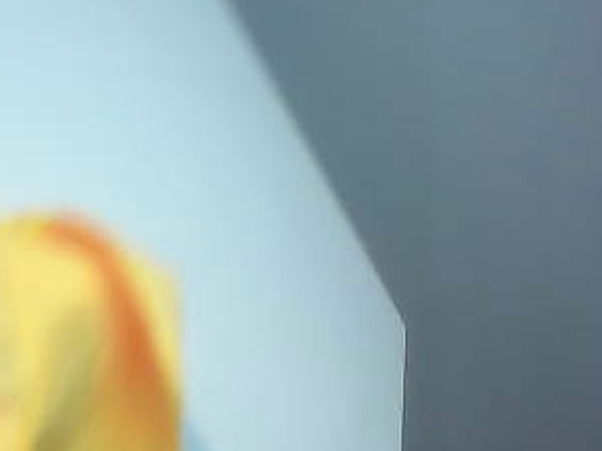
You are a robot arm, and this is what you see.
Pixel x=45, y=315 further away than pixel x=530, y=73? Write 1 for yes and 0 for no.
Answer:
0
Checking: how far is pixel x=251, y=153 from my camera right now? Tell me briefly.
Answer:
Estimated at 32.0 inches.
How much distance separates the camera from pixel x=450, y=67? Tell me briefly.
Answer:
It's roughly 45.9 inches from the lens.
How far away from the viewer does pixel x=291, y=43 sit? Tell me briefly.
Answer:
47.0 inches from the camera.
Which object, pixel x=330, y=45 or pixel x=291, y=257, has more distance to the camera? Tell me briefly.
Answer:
Pixel x=330, y=45 is further.
